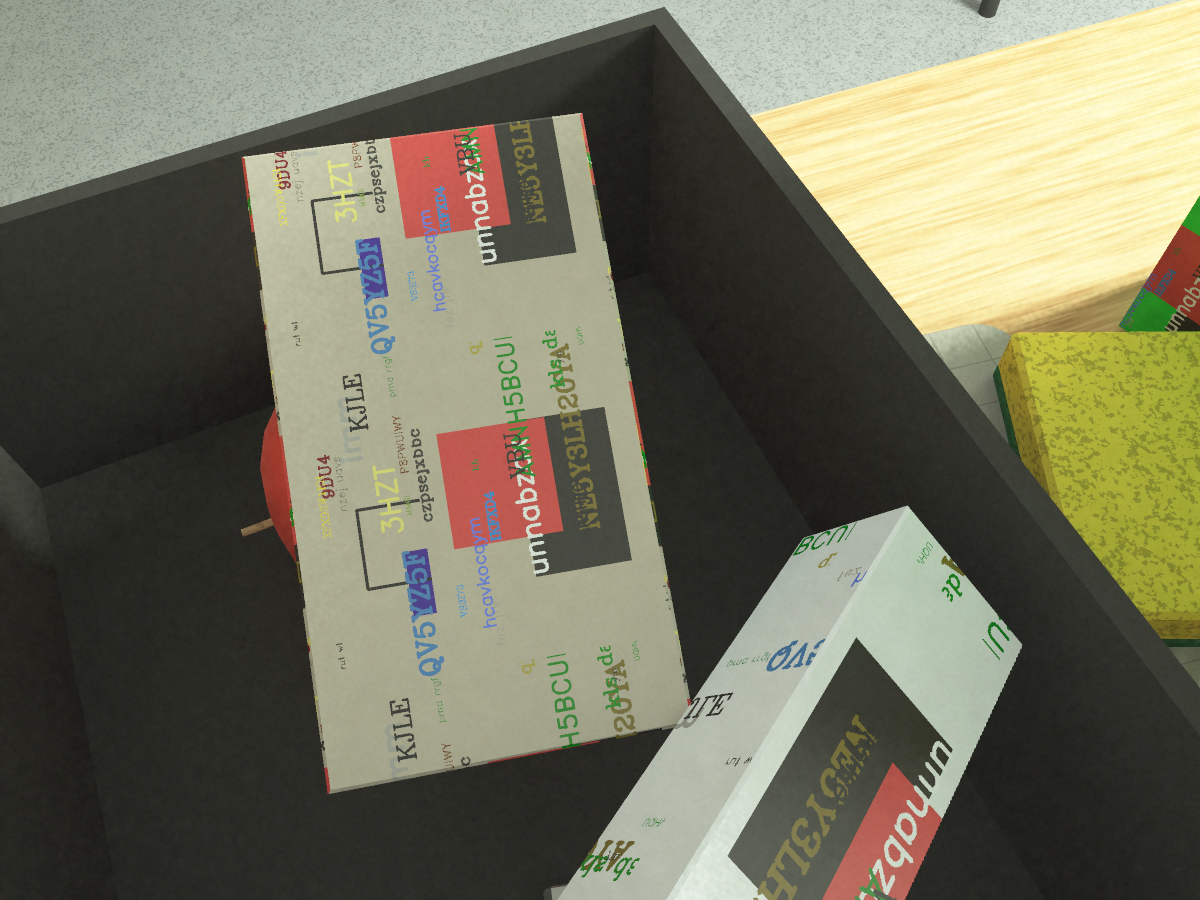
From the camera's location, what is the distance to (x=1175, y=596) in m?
0.331

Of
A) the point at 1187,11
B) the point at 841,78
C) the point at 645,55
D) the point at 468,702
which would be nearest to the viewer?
the point at 468,702

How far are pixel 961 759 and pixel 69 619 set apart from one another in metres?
0.292

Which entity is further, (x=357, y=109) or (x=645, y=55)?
(x=645, y=55)

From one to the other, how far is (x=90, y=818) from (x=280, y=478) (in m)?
0.117

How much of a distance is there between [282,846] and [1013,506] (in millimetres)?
231

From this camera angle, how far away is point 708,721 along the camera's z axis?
21.4 centimetres

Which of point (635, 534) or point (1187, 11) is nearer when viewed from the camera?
point (635, 534)

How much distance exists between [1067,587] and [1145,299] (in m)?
0.217

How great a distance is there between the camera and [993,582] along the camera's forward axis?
0.268 meters

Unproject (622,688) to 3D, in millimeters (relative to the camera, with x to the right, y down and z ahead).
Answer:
(5, 51, 227)

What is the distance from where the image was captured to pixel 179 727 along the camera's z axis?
0.338m

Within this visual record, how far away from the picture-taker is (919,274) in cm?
44.1

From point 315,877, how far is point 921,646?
0.198 metres

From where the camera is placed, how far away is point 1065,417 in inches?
14.48

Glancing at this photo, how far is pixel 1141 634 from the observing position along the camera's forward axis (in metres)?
0.225

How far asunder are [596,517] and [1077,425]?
21.5cm

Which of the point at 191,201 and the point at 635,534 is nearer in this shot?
the point at 635,534

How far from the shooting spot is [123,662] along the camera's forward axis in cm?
35.1

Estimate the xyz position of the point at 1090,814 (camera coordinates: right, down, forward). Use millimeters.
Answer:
(123, 91, 265)

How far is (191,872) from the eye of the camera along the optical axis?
31.5 cm

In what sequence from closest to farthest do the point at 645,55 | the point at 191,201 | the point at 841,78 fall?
the point at 191,201, the point at 645,55, the point at 841,78

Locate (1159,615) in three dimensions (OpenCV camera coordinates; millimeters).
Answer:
(174, 51, 329)
